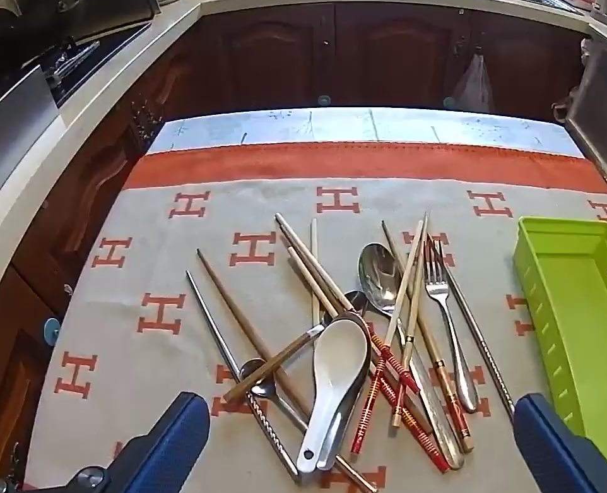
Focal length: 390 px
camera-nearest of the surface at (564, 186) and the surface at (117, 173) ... surface at (564, 186)
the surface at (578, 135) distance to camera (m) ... 0.881
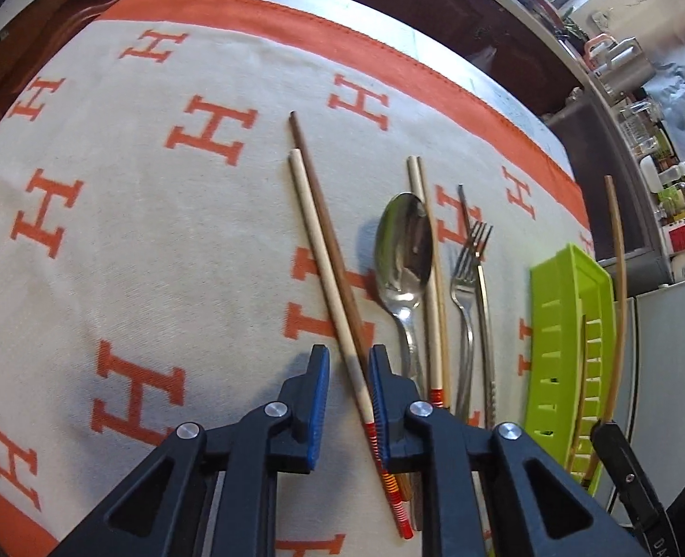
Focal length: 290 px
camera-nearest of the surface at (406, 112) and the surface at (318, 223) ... surface at (318, 223)
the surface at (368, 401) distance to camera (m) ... 0.136
